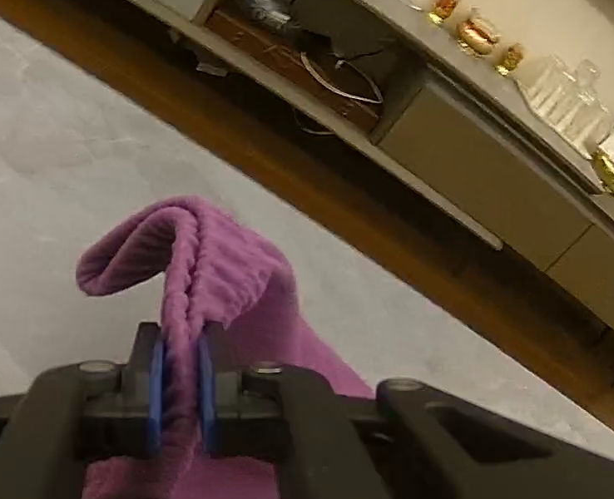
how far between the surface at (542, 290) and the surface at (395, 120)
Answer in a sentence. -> The surface at (542, 290) and the surface at (395, 120) are 0.77 m apart.
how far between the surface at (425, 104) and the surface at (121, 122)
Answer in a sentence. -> The surface at (425, 104) and the surface at (121, 122) are 0.98 m apart.
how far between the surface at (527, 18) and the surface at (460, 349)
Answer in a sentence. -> The surface at (527, 18) and the surface at (460, 349) are 1.29 m apart.
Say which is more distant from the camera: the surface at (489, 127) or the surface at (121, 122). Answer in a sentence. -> Of the surface at (489, 127) and the surface at (121, 122), the more distant from the viewpoint is the surface at (489, 127).
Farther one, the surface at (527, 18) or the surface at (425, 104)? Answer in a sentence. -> As for the surface at (527, 18) and the surface at (425, 104), the farther away is the surface at (527, 18).
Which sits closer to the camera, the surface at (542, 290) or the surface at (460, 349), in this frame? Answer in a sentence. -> Comparing the surface at (542, 290) and the surface at (460, 349), the smaller distance from the camera belongs to the surface at (460, 349).
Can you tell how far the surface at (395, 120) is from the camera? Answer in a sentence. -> The camera is separated from the surface at (395, 120) by 1.31 m.
